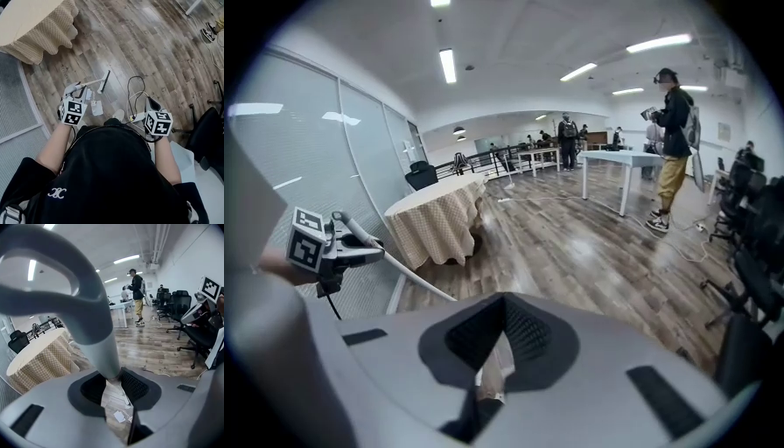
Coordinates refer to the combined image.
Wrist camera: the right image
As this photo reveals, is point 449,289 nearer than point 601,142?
Yes

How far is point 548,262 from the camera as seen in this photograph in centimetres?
110.0

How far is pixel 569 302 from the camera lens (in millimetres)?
763

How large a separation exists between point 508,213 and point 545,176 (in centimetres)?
223.6

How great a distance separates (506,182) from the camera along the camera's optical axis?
3.79 meters

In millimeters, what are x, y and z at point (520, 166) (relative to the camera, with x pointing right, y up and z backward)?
(512, 2098, -4283)

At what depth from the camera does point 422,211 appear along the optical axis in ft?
2.56

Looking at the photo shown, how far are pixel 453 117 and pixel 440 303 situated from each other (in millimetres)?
4498

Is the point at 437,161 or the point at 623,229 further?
the point at 437,161

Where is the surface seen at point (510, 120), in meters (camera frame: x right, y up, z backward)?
(0.209, 4.264, -4.397)

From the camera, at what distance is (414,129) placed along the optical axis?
2569mm

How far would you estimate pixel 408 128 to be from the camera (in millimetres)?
2179

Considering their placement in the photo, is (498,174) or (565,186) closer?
(565,186)

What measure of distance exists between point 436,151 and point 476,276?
225.08 inches

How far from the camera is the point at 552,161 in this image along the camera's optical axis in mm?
4886

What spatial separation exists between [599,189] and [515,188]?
1788 millimetres

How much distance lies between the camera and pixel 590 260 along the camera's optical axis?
3.237 feet
